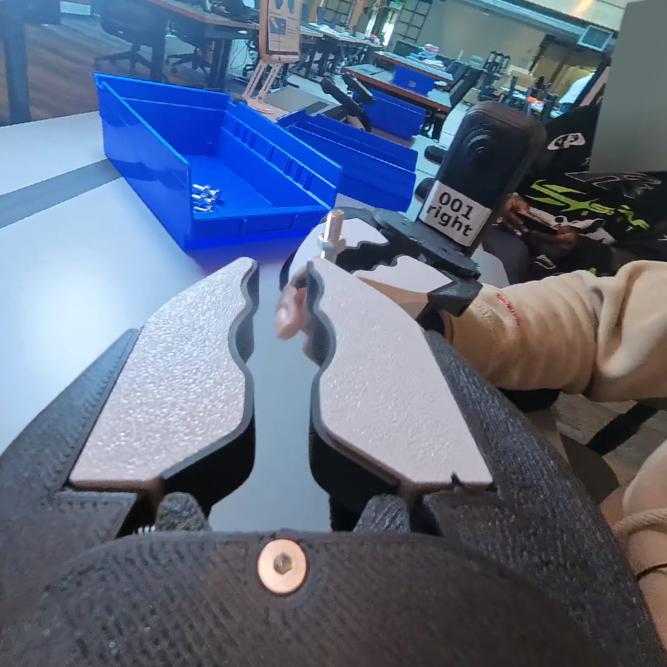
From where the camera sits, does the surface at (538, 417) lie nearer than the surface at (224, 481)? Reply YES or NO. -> NO
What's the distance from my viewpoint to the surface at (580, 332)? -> ~41.0 cm
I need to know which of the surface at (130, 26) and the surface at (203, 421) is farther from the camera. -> the surface at (130, 26)
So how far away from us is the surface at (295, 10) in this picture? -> ~106.9 cm
